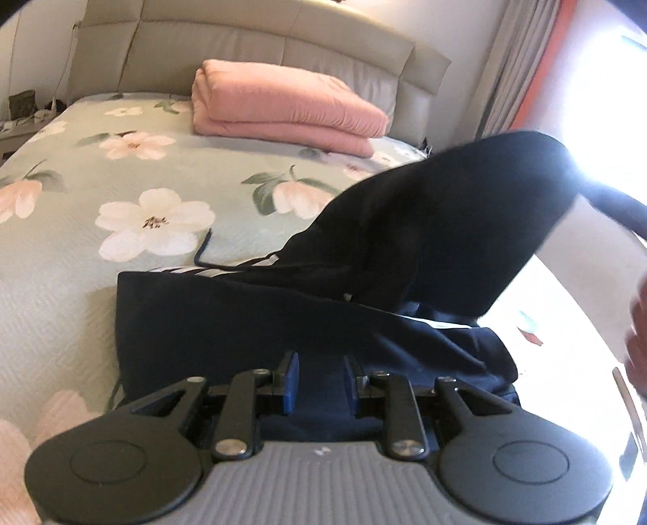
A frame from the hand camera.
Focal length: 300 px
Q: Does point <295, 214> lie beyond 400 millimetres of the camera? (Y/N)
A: Y
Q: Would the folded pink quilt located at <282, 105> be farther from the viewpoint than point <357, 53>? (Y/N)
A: N
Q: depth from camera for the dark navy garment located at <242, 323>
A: around 267 millimetres
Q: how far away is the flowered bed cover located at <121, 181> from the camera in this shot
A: around 439 millimetres
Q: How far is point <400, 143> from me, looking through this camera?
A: around 1449 millimetres
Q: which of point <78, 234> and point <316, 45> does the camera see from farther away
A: point <316, 45>
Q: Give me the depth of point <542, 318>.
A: around 605 millimetres
